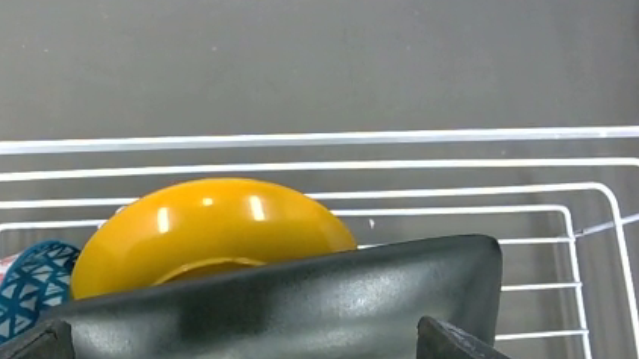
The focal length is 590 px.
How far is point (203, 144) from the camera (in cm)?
28.3
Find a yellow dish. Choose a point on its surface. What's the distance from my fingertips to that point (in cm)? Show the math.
Where the fingertips would meet: at (241, 333), depth ≈ 14.9 cm
Yellow dish: at (208, 226), depth ≈ 26.8 cm
Ahead = object depth − fingertip depth = 26.8 − 14.9 = 11.9 cm
Right of the fingertips ≈ -1.4 cm
Down from the fingertips ≈ -3.3 cm
Total distance = √(ahead² + right² + down²) = √(11.9² + (-1.4)² + (-3.3)²) = 12.4 cm
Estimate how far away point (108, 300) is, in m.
0.23
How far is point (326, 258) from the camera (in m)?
0.23
